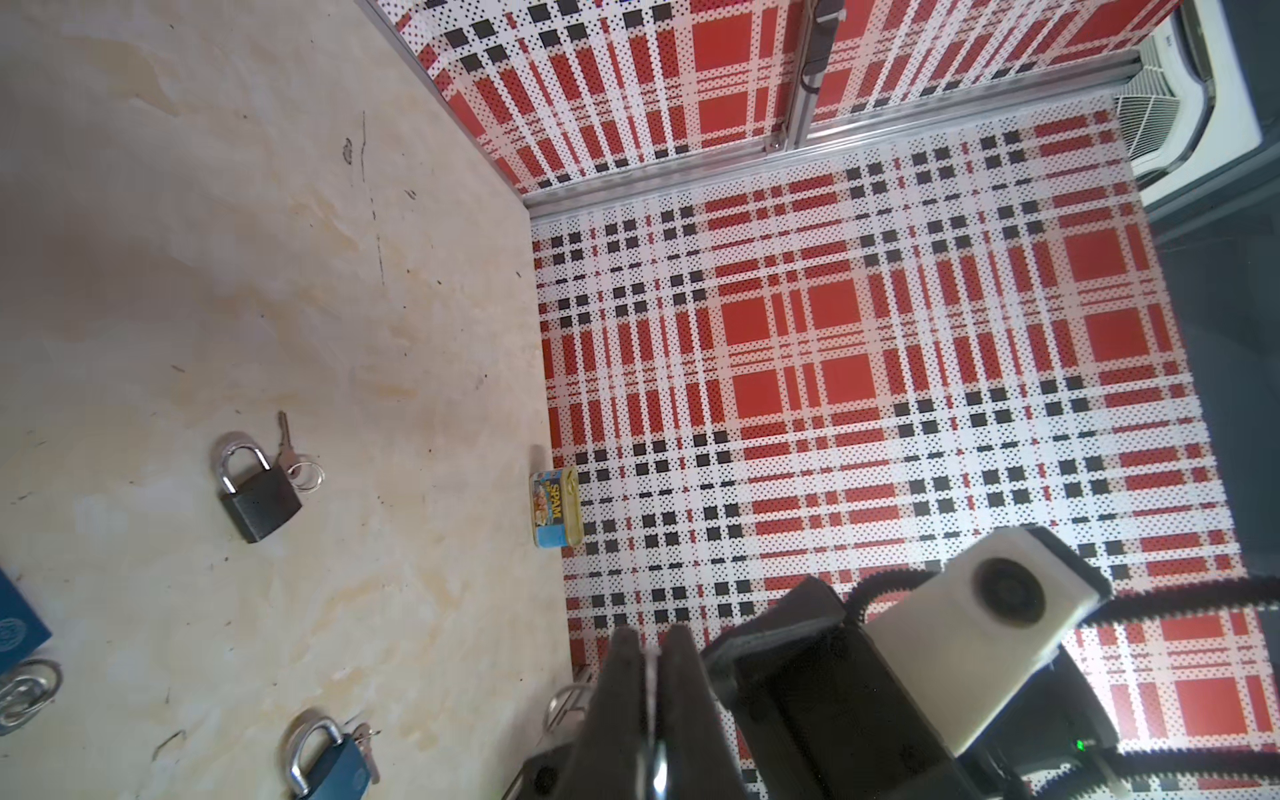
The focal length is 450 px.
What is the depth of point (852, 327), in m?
0.713
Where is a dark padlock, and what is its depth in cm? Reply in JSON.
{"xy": [264, 504], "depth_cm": 25.2}
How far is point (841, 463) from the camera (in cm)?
69.6
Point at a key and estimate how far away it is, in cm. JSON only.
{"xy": [287, 459], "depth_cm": 27.8}
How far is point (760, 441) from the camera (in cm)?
72.0
